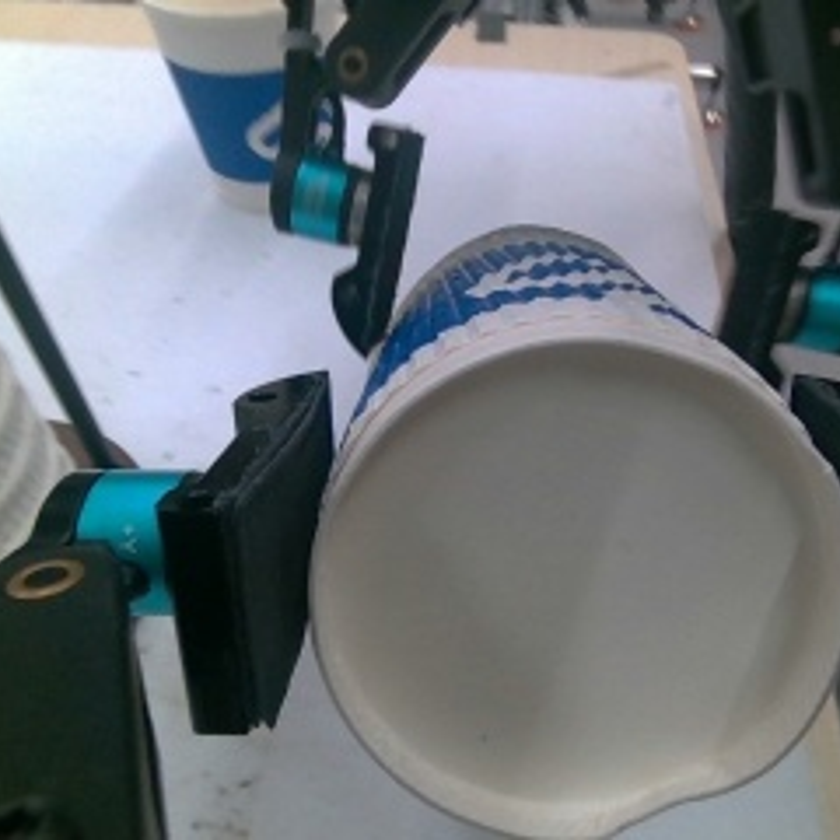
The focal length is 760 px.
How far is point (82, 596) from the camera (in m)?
0.066
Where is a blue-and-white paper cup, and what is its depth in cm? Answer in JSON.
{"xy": [586, 582], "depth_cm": 7.9}
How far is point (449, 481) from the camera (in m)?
0.077
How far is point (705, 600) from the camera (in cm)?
8.0
